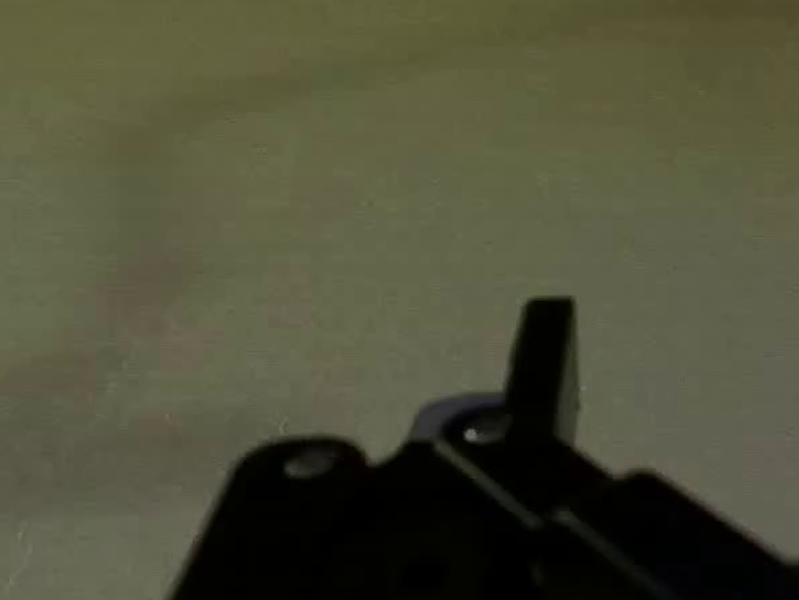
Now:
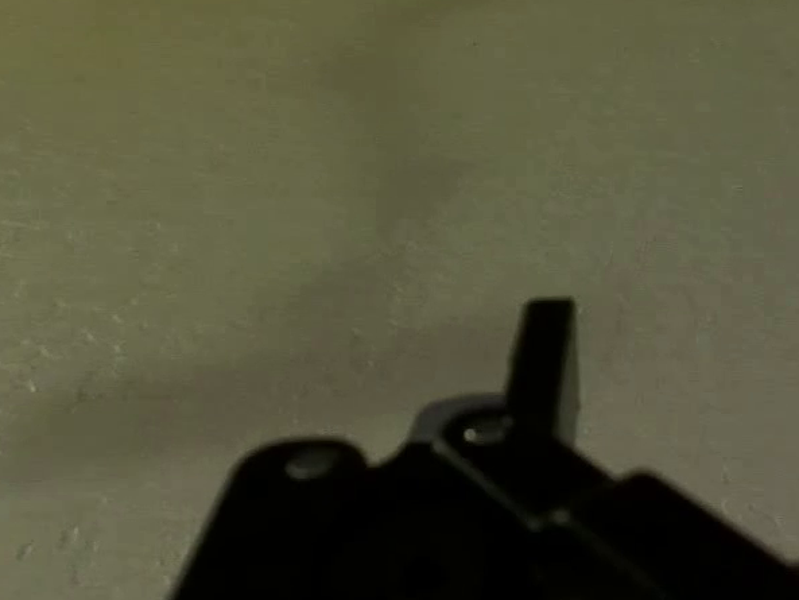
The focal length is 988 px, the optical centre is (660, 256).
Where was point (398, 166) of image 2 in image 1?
[142, 259]
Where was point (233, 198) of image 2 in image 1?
out of view
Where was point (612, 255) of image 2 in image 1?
[331, 368]
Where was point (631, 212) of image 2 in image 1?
[360, 328]
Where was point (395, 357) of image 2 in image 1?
[90, 451]
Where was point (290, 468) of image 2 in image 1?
on the gripper
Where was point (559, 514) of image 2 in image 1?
on the gripper
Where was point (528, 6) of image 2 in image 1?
[314, 114]
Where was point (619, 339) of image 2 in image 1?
hidden
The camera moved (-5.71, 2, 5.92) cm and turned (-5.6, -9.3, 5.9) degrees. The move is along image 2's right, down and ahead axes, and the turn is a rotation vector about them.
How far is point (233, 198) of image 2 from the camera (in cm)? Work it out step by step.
Match in image 1: out of view, so can't triangulate
Depth ≈ 52.3 cm
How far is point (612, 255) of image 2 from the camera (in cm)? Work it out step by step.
Match in image 1: (331, 368)
Lens distortion: small
Without the rotation = (331, 368) rotated by (5.6, 9.3, -5.9) degrees = (511, 292)
Disparity in x = 511 − 612 = -101 px
Pixels from centre = 511 − 660 = -149 px
Depth = (focal length × move right − pixels from centre × move ahead) ÷ disparity = (988 × (-5.71) − (-149) × 5.92) ÷ (-101) = (-5641.48 − (-882.08)) ÷ (-101) = -4759.4 ÷ (-101) = 47.1 cm
